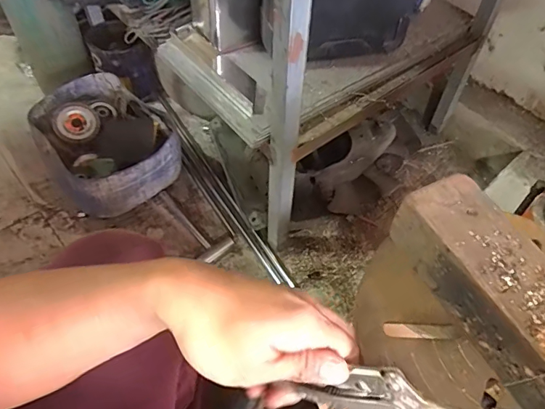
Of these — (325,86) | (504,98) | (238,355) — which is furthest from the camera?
(504,98)

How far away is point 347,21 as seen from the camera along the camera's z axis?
83.8cm

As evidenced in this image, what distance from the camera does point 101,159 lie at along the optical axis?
1.051 meters

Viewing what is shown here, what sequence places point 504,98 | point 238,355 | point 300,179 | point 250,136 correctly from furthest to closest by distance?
point 504,98 → point 300,179 → point 250,136 → point 238,355

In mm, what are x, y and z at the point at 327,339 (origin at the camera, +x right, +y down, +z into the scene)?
(40, 96, 311)

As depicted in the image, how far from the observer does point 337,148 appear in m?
1.093

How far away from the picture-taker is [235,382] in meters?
0.301

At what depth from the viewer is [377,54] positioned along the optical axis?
961 millimetres

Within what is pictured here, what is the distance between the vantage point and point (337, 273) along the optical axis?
1066 mm

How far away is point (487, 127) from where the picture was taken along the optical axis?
1.196 meters

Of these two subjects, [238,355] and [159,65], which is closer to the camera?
[238,355]

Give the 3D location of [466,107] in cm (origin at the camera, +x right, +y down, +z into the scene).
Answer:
(56.6, -28.1, 121.2)

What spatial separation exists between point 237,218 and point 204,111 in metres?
0.390

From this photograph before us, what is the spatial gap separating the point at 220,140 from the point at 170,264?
38.01 inches

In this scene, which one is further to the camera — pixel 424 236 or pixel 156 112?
pixel 156 112

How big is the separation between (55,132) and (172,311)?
0.925 meters

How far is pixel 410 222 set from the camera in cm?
43.8

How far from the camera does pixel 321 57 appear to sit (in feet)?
2.953

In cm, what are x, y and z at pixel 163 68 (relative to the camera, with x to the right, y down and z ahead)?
(-32.5, -40.8, 130.3)

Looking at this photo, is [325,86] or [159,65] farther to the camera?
[159,65]

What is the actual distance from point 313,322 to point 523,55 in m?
1.196

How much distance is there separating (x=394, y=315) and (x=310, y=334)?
17.2cm

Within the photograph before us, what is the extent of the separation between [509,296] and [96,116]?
1080mm
